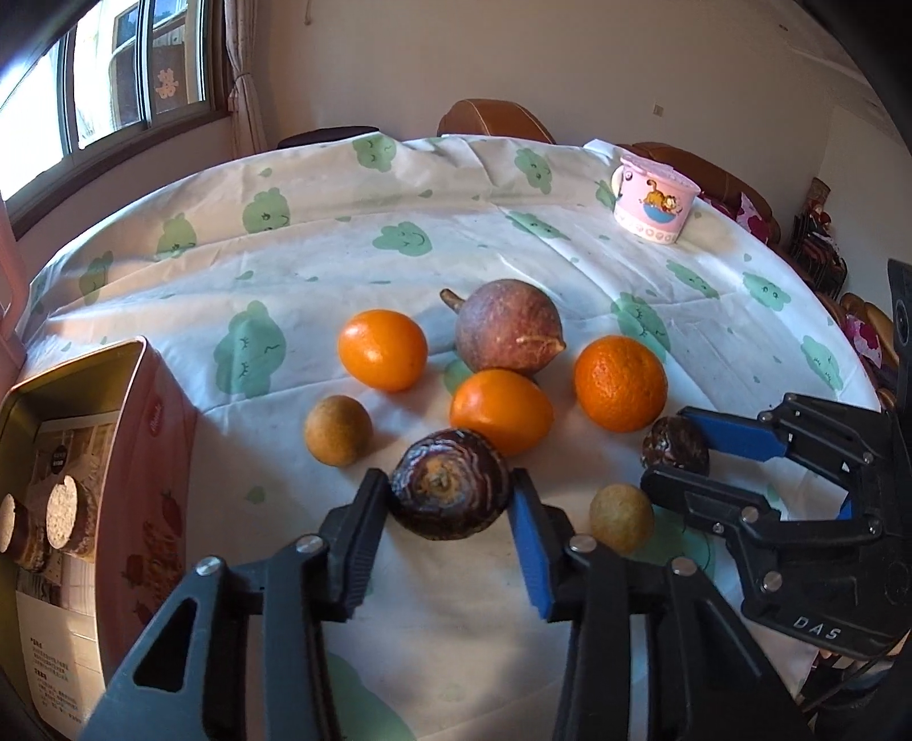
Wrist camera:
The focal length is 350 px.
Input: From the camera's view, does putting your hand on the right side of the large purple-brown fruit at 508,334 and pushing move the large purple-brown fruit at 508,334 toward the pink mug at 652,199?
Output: No
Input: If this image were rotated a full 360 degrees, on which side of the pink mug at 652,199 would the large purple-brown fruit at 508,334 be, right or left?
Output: Left
